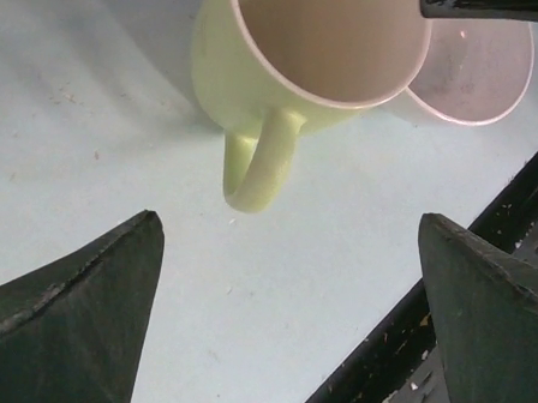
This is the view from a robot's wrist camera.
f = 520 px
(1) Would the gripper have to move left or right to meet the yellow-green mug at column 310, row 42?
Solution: right
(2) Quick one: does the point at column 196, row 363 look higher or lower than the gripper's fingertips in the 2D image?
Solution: Lower.
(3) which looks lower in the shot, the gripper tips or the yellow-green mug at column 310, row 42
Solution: The gripper tips.
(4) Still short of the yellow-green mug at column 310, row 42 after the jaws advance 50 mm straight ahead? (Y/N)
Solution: Y.
